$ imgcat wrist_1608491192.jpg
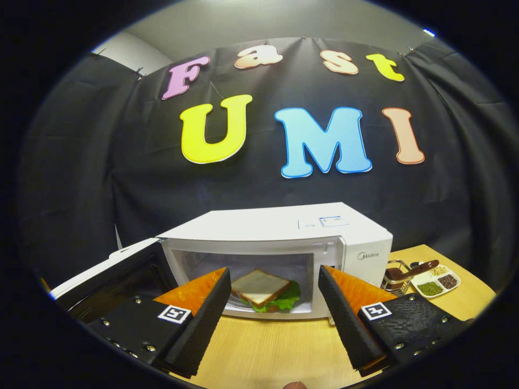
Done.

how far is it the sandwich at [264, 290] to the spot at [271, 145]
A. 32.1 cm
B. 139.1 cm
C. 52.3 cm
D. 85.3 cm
C. 52.3 cm

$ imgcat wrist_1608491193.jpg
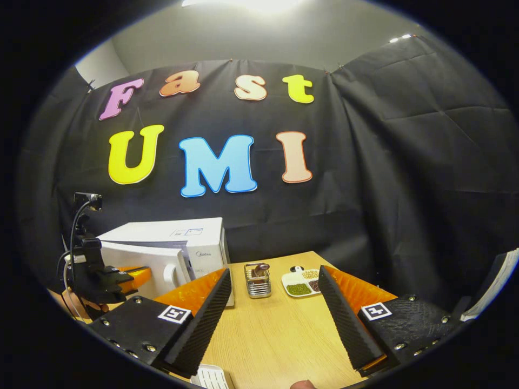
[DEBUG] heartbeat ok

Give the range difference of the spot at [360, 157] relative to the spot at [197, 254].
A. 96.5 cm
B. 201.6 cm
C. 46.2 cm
C. 46.2 cm

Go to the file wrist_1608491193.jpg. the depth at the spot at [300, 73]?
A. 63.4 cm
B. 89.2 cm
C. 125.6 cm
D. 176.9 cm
B. 89.2 cm

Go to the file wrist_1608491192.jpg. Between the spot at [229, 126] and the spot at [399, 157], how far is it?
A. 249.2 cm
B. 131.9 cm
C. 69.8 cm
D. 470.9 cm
C. 69.8 cm

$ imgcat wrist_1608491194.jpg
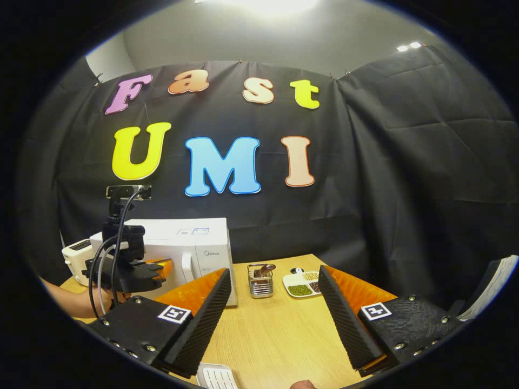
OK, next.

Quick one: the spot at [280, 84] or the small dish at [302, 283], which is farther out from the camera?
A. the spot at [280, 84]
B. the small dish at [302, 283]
A. the spot at [280, 84]

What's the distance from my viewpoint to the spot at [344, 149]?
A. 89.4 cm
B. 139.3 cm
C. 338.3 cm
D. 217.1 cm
A. 89.4 cm

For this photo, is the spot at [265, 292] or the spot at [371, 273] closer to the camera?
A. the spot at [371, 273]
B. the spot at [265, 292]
B. the spot at [265, 292]

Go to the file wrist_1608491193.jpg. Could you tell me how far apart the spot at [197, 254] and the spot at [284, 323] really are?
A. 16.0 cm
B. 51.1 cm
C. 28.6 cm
C. 28.6 cm

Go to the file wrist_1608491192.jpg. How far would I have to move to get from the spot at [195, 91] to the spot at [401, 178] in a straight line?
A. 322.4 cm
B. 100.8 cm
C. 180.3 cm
B. 100.8 cm

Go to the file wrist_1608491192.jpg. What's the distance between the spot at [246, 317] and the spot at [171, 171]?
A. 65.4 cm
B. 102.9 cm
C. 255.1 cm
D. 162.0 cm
A. 65.4 cm

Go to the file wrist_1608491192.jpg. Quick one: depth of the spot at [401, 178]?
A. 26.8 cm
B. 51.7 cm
B. 51.7 cm

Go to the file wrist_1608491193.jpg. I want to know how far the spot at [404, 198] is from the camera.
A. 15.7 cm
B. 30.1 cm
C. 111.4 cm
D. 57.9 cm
D. 57.9 cm

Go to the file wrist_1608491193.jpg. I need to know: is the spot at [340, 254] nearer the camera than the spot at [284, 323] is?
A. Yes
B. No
B. No

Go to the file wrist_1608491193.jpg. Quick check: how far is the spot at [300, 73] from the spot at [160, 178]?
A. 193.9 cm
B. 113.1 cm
B. 113.1 cm

